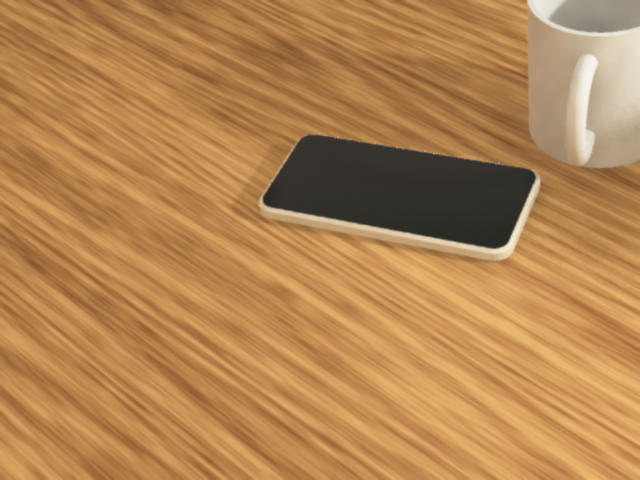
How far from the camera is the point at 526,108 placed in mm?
733

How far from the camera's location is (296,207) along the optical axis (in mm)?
681

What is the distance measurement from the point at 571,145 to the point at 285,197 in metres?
0.157

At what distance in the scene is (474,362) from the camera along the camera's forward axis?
595 mm

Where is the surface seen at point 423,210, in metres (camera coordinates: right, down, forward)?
(0.055, -0.016, 0.666)

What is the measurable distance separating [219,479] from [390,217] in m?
0.177

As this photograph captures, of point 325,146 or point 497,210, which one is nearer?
point 497,210

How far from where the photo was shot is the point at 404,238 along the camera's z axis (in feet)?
2.152

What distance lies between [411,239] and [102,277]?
0.544ft

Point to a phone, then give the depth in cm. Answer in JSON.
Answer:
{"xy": [403, 196], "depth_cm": 67.7}

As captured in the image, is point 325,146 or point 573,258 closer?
point 573,258

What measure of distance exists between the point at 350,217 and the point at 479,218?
0.224 feet

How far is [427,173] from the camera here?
0.688 meters

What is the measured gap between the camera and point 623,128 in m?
0.668

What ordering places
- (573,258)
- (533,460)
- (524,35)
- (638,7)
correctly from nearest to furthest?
(533,460), (573,258), (638,7), (524,35)

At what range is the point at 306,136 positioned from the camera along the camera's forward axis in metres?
0.726

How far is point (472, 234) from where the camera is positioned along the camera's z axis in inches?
25.51

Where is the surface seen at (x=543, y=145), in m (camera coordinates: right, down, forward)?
(0.124, -0.053, 0.699)
